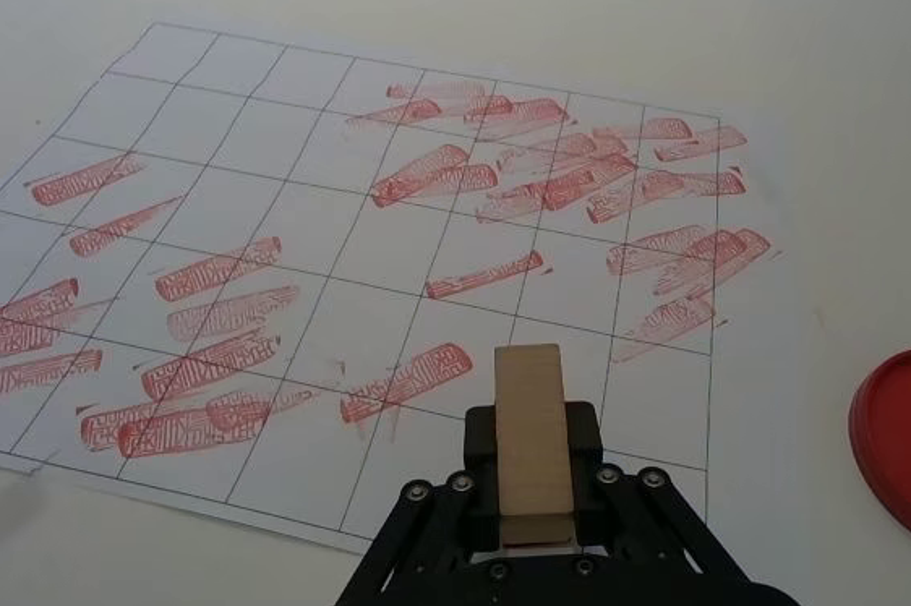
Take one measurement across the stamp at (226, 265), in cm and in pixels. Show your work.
Physical span ≈ 4.3 cm
Opposite edges: (158, 291), (281, 246)
Span in pixels = √((281 − 158)² + (291 − 246)²) = 131 px
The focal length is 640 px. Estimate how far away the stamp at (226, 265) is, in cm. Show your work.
Distance = focal length × physical span ÷ span in pixels = 640 × 4.3 ÷ 131 = 21.0 cm
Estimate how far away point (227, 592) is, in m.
0.17
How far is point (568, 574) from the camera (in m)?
0.11
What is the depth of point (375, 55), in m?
0.29
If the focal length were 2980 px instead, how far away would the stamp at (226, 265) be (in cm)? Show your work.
Distance = focal length × physical span ÷ span in pixels = 2980 × 4.3 ÷ 131 = 97.8 cm
